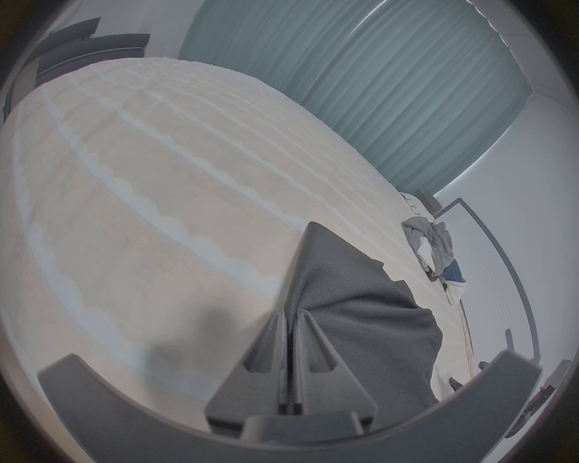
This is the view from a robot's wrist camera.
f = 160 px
(1) Report the depth value at the point at [315, 177]. (in cm) No need to be exact. Reply in plain English.
Solution: 27 cm.
(2) How much distance separates the camera from the point at [321, 280]? (in cm) No need to be exact. Reply in plain English.
Solution: Looks like 12 cm.
(3) Straight-line distance, the point at [315, 177] to the point at [406, 311]? (in cm) No need to be exact. Reply in plain English.
Solution: They're about 25 cm apart.
(4) what's the real distance the point at [321, 280] to the point at [412, 348]
(in cm) No need to be exact. Reply in plain English.
Solution: Just about 17 cm.
